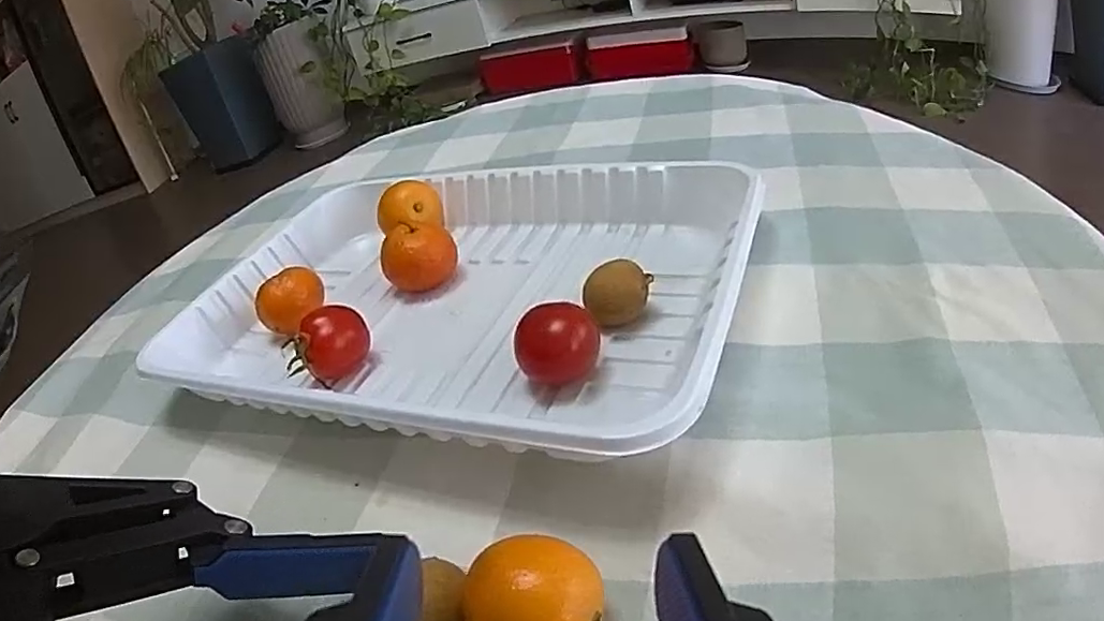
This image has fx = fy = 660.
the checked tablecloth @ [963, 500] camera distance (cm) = 16.2
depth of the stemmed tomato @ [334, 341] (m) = 0.269
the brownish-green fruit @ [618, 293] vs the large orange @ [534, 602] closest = large orange
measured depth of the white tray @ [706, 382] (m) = 0.184
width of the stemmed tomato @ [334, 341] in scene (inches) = 1.3
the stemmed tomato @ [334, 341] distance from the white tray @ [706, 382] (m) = 0.160
